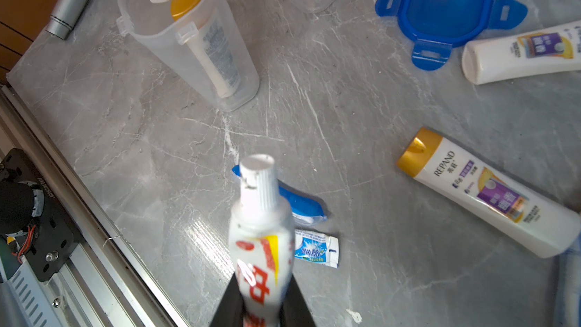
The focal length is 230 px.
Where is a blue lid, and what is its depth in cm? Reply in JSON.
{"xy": [446, 7], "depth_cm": 24.8}
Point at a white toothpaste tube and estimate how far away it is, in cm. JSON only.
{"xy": [517, 51], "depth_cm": 20.2}
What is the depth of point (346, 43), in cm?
27.2
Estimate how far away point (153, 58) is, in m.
0.34
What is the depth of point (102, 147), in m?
0.33
